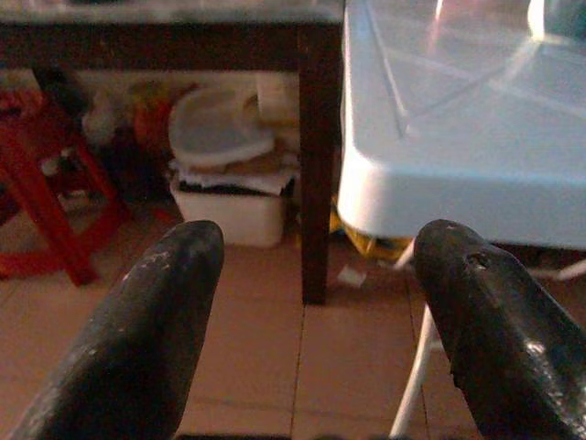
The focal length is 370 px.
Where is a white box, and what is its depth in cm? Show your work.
Pixel: (251, 220)
Opposite edges: (179, 206), (282, 225)
Apparent span = sqrt((282 - 179)^2 + (225 - 206)^2) = 105 px
True span: about 29.1 cm
Depth = focal length * true span / apparent span = 370 * 29.1 / 105 = 102.5 cm
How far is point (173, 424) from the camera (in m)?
0.07
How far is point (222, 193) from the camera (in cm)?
97.6
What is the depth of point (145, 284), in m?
0.07
